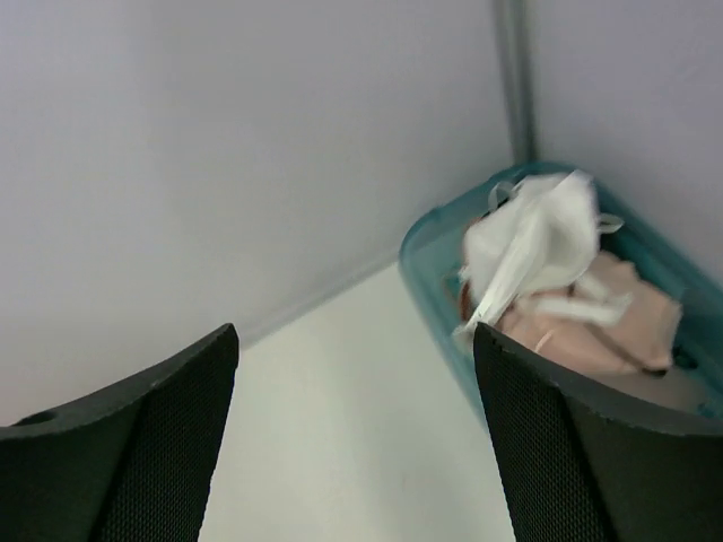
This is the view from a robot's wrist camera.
Subtracting the depth of point <563, 525> from that of point <284, 451> gives 49.0 cm.
The extra depth of point <368, 59> over point <638, 471> is 39.3 cm.
Along the camera's viewing axis, point <224, 479> is 58.4 cm out.
